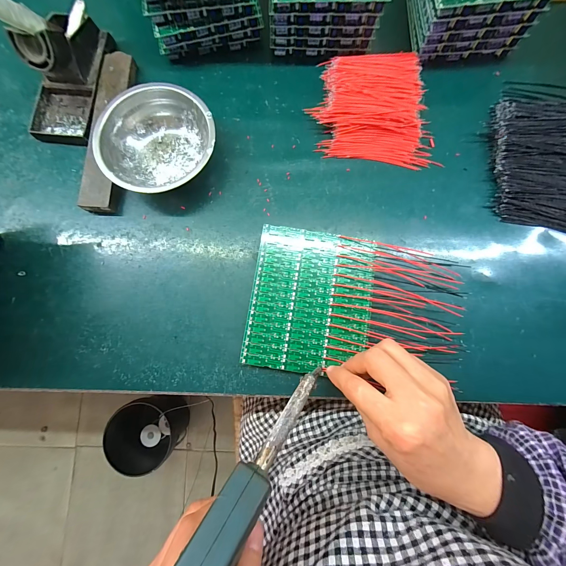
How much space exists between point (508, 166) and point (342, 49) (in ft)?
0.80

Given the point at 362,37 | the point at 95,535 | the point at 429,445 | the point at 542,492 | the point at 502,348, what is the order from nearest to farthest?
the point at 429,445
the point at 542,492
the point at 502,348
the point at 362,37
the point at 95,535

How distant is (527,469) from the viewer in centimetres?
21.1

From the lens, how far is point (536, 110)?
0.989ft

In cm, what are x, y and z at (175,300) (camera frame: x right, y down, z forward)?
(-11.9, 2.0, 29.3)

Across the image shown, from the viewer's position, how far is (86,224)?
308mm

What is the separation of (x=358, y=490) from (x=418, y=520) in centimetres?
7.1

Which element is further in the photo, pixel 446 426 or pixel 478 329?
pixel 478 329

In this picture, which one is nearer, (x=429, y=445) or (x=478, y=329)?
(x=429, y=445)

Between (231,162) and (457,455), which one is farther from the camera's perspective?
(231,162)

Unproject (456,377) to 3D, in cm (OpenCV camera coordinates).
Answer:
(17.9, 9.8, 27.2)

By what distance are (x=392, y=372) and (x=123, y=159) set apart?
0.36 m

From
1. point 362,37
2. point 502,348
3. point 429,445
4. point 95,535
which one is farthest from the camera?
point 95,535

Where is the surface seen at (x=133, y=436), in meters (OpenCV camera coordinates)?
(-0.462, 0.475, 0.815)

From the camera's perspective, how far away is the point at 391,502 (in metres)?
0.24

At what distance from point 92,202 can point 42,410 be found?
96.1 centimetres

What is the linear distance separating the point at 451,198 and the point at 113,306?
40.5cm

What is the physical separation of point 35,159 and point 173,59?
213mm

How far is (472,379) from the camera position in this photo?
272 mm

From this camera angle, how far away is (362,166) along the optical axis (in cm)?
31.6

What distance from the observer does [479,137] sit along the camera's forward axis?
31.6 cm

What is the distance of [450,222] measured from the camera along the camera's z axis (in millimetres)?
301

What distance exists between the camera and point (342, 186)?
314 mm
